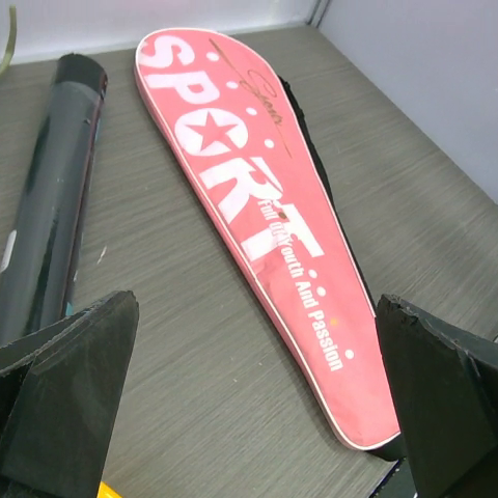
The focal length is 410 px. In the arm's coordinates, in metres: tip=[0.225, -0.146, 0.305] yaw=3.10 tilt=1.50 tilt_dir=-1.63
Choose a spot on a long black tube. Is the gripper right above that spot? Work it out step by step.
Long black tube: pixel (34, 287)
Where the gripper would land: (164, 444)
Error right in the picture ≈ -0.134 m
Error up in the picture ≈ 0.108 m
Picture right, in the arm's axes = (cos(yaw), sin(yaw)) = (cos(3.10), sin(3.10)) = (-0.999, 0.042)
Picture up, in the arm's axes = (-sin(yaw), cos(yaw)) = (-0.042, -0.999)
Move = error right · picture right + error up · picture up = -0.134 · (-0.999, 0.042) + 0.108 · (-0.042, -0.999) = (0.129, -0.114) m
Goal = tip + move = (0.225, -0.146) + (0.129, -0.114) = (0.354, -0.260) m
Length of the move = √(0.129² + (-0.114)²) = 0.172 m
Lined up (within 0.02 m)? 0.172 ≥ 0.02, so no
